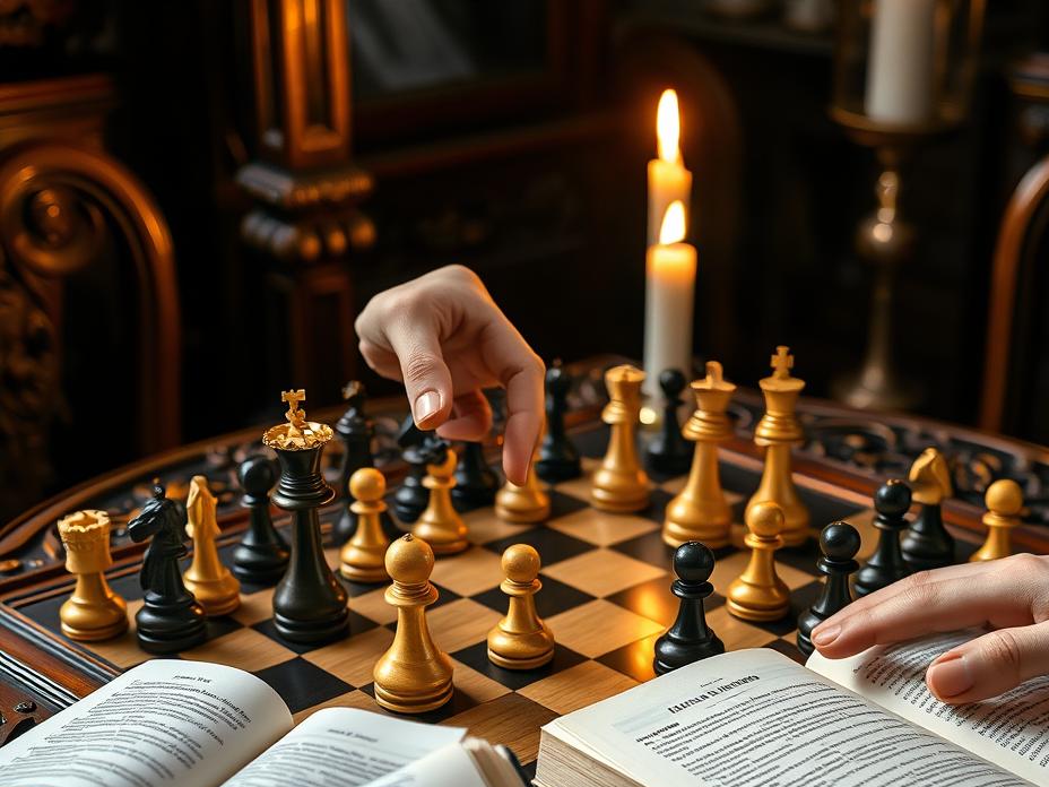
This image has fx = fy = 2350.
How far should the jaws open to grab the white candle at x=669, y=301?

roughly 2.3cm

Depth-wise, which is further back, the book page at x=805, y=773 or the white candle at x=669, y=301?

That's the white candle.

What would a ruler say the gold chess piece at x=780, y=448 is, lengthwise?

About 9.1cm.

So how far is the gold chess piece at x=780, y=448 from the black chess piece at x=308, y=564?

~23.4cm

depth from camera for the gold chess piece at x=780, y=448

Looks like 107.5cm.

